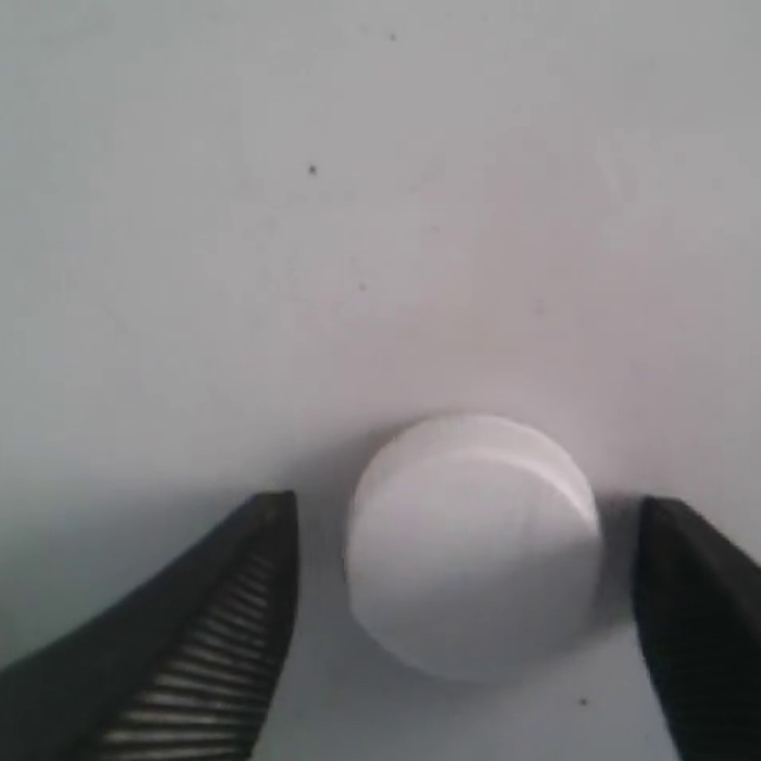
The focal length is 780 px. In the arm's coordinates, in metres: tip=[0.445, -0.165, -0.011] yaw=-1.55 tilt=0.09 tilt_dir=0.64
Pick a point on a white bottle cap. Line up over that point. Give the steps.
White bottle cap: at (471, 547)
Where the gripper would land: (479, 553)
Error right in the picture ≈ -0.001 m
Error up in the picture ≈ 0.007 m
Picture right, in the arm's axes = (cos(yaw), sin(yaw)) = (cos(-1.55), sin(-1.55)) = (0.021, -1.000)
Picture up, in the arm's axes = (-sin(yaw), cos(yaw)) = (1.000, 0.021)
Move = error right × picture right + error up × picture up = -0.001 × (0.021, -1.000) + 0.007 × (1.000, 0.021) = (0.007, 0.001) m
Goal = tip + move = (0.445, -0.165) + (0.007, 0.001) = (0.452, -0.164) m
Distance to move = √(0.007² + 0.001²) = 0.007 m
Lined up already (within 0.02 m)? 0.007 < 0.02, so yes
